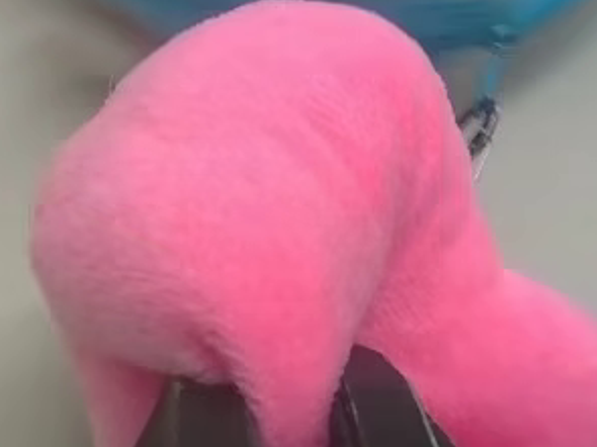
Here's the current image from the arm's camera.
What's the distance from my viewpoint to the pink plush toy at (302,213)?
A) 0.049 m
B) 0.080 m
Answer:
B) 0.080 m
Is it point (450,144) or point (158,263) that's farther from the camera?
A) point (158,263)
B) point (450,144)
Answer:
B) point (450,144)
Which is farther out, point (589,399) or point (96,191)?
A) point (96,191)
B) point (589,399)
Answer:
B) point (589,399)
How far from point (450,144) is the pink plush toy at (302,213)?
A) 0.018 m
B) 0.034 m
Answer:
B) 0.034 m
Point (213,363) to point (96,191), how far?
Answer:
0.021 m.
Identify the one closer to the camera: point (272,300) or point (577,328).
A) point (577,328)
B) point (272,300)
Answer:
B) point (272,300)
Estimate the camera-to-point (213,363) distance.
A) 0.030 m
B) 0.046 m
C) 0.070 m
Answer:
C) 0.070 m
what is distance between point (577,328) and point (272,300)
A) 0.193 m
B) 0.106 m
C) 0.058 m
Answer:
C) 0.058 m
